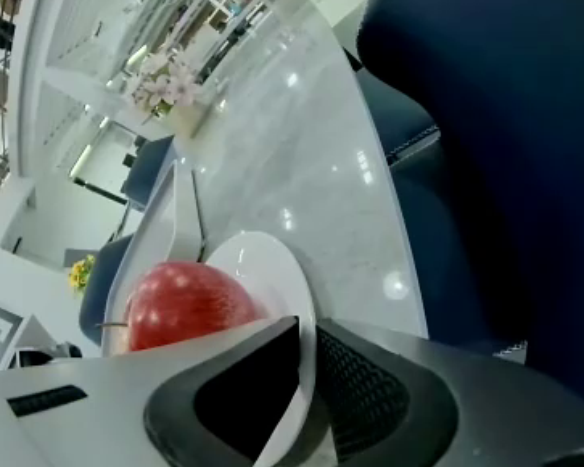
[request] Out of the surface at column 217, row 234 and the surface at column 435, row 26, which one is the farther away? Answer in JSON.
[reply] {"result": "surface at column 217, row 234"}
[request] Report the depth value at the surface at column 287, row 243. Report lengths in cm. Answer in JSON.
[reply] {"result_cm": 16.9}
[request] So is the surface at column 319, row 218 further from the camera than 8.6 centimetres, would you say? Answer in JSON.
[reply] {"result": true}
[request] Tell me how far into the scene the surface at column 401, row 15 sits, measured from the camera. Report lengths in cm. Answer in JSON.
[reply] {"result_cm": 16.3}
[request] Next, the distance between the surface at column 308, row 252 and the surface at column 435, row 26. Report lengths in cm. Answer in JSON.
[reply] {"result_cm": 20.6}
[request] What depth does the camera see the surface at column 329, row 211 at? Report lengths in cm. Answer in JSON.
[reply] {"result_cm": 15.0}
